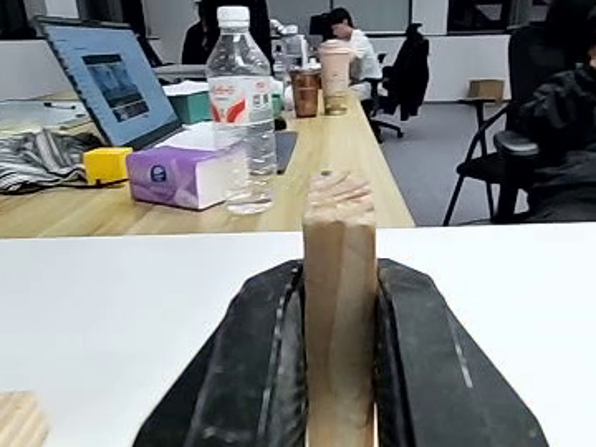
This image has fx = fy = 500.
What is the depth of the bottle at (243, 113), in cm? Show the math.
Actual size ≈ 22.5 cm
Endpoints: (229, 7), (257, 212)
Size in the image = √((257 − 229)² + (212 − 7)²) = 207 px
Distance from the camera = focal length × actual size ÷ size in the image = 500 × 22.5 ÷ 207 = 54.3 cm
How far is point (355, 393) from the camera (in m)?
0.09
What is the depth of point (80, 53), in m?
0.79
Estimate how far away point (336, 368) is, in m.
0.09
